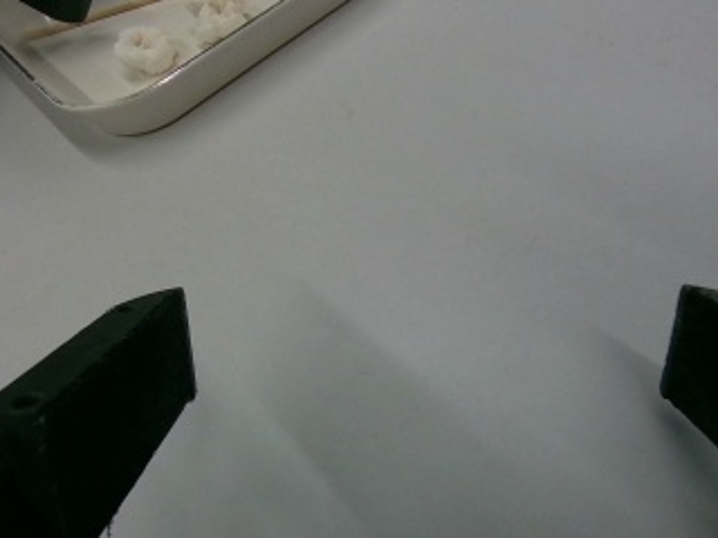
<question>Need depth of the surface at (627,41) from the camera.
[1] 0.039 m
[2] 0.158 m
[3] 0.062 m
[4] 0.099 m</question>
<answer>2</answer>
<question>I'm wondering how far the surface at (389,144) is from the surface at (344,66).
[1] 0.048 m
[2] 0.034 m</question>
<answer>1</answer>
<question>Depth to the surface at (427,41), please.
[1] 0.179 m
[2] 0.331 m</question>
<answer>1</answer>
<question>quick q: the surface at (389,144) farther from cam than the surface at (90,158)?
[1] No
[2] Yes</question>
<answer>1</answer>
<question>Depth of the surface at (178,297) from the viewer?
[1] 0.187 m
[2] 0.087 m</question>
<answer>2</answer>
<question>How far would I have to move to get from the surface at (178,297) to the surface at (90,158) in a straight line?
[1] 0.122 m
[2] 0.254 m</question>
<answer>1</answer>
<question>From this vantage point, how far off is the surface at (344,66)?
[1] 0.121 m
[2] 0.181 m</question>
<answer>2</answer>
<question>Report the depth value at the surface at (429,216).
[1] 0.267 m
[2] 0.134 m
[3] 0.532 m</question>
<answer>2</answer>
